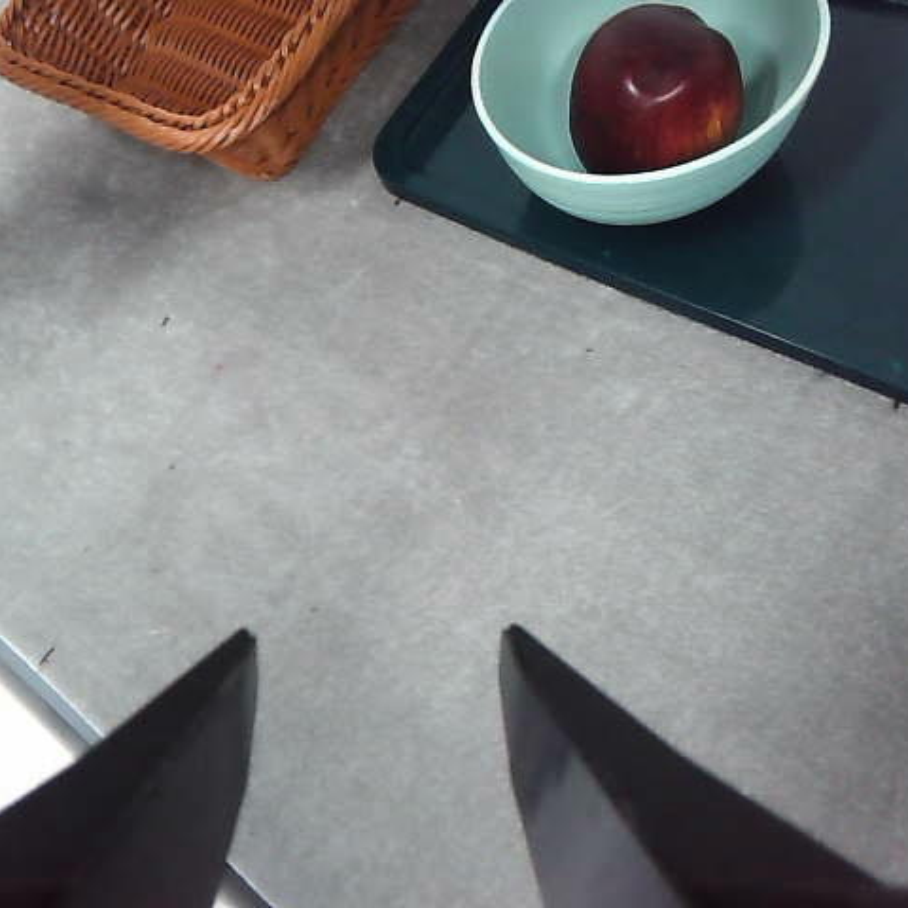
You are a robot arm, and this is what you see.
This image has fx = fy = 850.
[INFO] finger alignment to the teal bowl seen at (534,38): 0.063 m to the right, 0.102 m up
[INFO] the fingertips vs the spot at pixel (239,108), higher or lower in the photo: lower
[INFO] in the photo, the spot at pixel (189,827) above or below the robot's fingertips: below
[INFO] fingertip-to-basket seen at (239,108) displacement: 0.056 m to the left, 0.076 m up, 0.275 m forward
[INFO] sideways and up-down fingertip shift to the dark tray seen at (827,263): 0.161 m to the right, 0.024 m up
